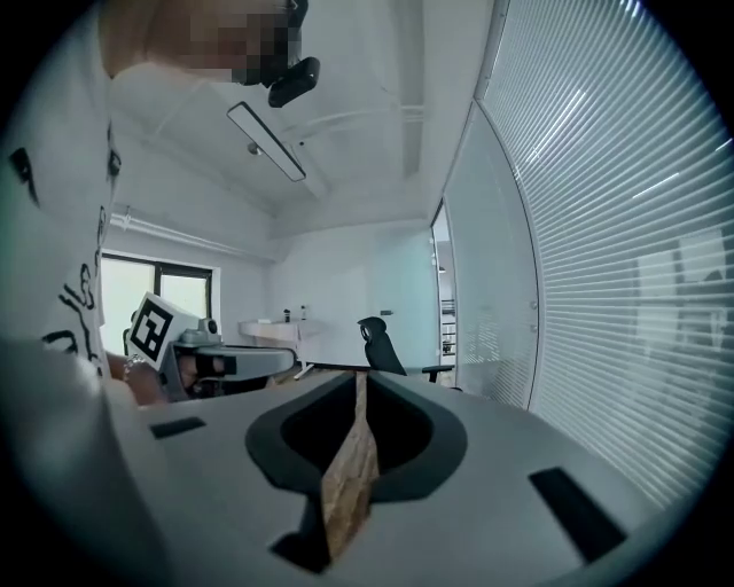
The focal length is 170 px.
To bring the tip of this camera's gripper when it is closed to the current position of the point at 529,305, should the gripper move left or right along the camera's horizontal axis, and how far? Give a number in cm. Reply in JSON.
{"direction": "right", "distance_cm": 73.9}

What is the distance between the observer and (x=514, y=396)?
0.648 meters

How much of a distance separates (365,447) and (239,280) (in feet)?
10.355

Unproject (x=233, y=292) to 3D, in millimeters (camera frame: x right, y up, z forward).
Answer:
(-2360, -90, 2570)

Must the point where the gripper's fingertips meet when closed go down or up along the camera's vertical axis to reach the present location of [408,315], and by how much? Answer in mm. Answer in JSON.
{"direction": "down", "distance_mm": 405}

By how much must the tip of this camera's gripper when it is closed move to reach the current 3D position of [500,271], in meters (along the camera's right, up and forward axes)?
(0.772, 0.149, 0.747)

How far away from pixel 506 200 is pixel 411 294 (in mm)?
2139

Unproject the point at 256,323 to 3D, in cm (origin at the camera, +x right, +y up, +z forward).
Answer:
(-189.2, -61.1, 258.8)

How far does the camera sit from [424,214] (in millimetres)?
2801

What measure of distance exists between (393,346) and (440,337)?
0.788 m

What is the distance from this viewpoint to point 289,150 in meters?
1.904

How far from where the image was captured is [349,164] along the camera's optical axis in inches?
102.61

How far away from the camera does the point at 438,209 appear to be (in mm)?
2092

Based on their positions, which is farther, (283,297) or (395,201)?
(283,297)

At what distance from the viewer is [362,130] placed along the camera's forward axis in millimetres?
1918

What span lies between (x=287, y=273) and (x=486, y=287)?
10.666ft

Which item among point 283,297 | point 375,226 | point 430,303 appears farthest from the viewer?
point 283,297

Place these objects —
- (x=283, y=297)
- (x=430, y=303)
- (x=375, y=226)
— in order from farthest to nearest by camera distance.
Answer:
(x=283, y=297) → (x=375, y=226) → (x=430, y=303)

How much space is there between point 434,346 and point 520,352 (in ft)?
6.942

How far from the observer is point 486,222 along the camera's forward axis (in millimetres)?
948

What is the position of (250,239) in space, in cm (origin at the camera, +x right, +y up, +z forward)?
(-225.6, 93.6, 287.1)

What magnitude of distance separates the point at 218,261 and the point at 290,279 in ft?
4.357

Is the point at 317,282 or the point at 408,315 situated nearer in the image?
the point at 408,315

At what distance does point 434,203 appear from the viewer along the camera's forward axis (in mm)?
2159

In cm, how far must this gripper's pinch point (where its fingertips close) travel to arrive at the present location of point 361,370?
310.1

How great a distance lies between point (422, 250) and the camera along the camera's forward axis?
277.3 cm

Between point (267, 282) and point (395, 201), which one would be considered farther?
point (267, 282)
